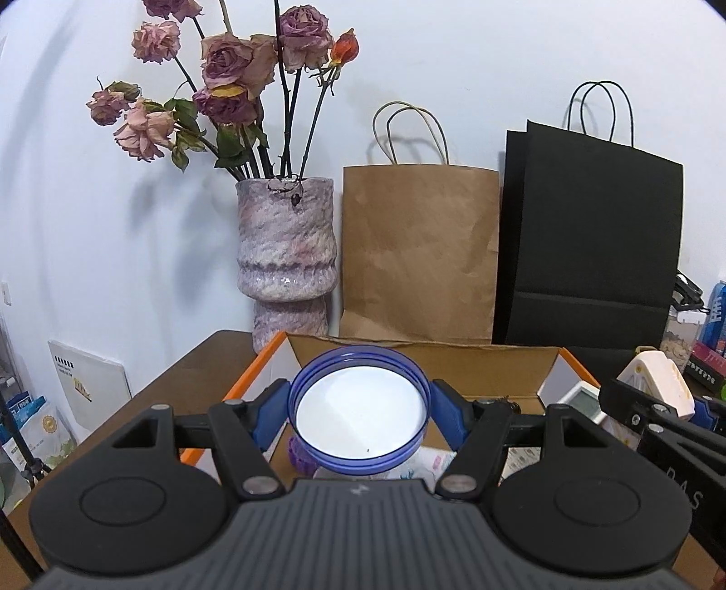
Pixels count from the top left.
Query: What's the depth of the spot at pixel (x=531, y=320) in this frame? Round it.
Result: 0.36m.
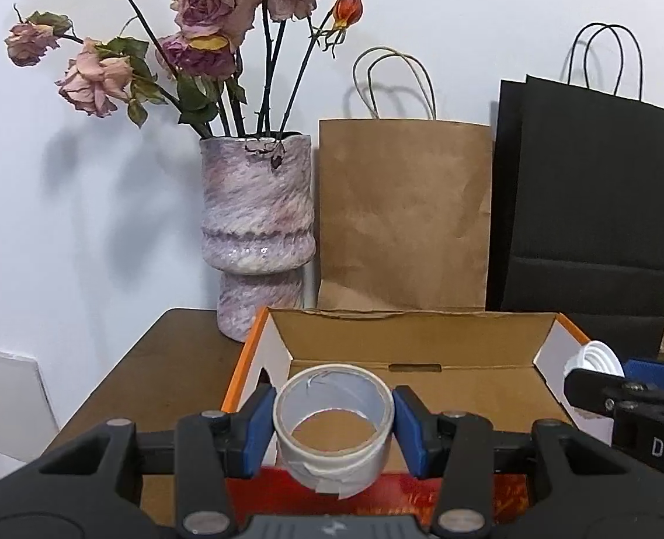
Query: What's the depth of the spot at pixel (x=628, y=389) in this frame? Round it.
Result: 0.14m.
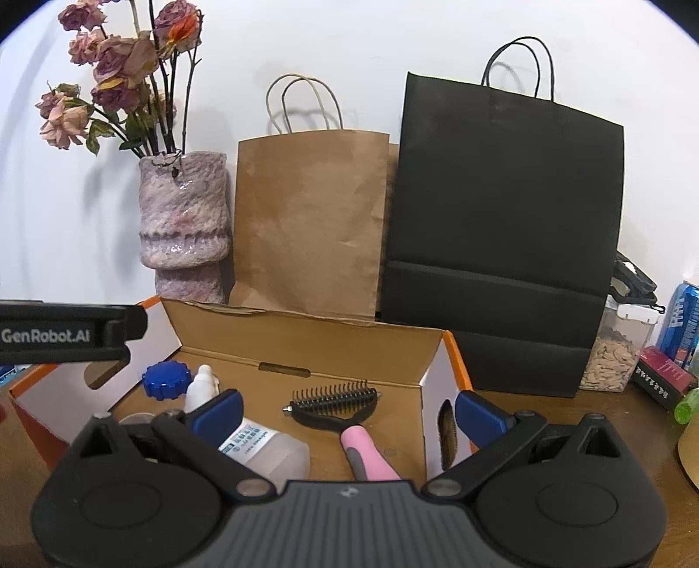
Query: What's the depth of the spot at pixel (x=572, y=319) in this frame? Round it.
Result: 0.29m.
